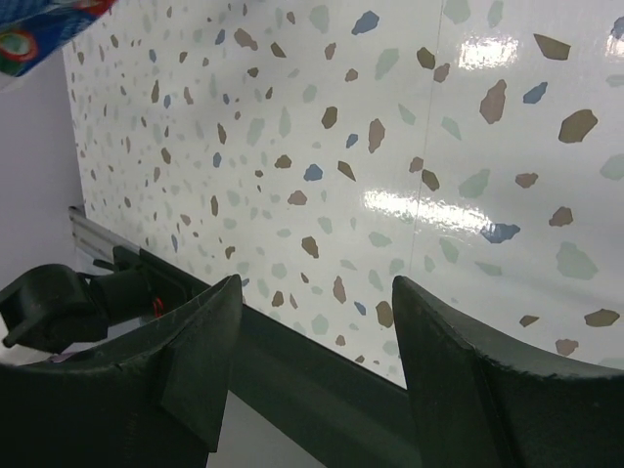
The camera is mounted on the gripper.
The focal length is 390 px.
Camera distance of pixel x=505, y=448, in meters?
approx. 0.063 m
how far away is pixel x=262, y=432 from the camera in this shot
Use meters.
approx. 0.392 m
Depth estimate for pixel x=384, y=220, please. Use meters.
approx. 0.249 m
